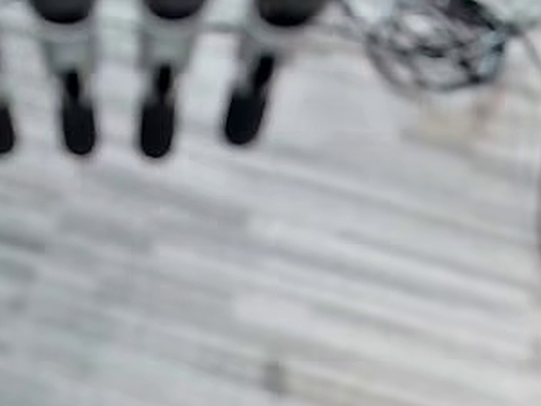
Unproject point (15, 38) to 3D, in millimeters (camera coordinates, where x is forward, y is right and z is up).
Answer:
(736, -344, 228)

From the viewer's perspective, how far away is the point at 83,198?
2.145 feet

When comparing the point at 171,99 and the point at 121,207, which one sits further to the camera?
the point at 121,207

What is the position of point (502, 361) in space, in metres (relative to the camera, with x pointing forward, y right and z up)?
(0.720, 0.257, -0.184)

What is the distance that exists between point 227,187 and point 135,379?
269mm

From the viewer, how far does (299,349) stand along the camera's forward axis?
0.647m

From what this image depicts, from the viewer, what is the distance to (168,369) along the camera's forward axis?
23.11 inches

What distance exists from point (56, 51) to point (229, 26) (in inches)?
29.85

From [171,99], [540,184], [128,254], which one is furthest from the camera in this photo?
[540,184]

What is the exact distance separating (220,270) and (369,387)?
0.671 feet

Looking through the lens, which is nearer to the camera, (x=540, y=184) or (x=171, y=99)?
(x=171, y=99)

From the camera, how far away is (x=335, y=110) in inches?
32.97

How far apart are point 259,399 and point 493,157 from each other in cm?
48.8

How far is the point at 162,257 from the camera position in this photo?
649 mm

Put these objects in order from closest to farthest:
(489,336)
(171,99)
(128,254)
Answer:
(171,99) → (128,254) → (489,336)

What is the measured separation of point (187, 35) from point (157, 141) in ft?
0.126

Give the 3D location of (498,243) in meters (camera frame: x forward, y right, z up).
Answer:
(0.805, 0.278, -0.054)

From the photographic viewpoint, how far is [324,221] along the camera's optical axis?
0.742 m

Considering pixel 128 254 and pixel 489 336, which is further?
pixel 489 336

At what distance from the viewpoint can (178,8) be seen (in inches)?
5.06

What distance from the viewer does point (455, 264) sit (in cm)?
76.9

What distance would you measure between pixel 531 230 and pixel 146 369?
53.4 cm

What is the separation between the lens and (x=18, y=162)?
2.133 ft
